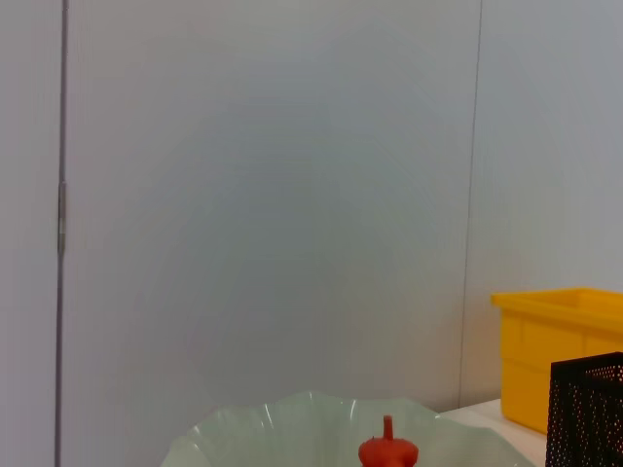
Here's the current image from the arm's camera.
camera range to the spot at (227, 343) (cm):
47
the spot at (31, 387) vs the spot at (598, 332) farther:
spot at (598, 332)
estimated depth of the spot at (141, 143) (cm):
42
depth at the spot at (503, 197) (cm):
63
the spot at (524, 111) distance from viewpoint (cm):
64
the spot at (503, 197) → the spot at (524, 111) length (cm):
9
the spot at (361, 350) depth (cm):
54
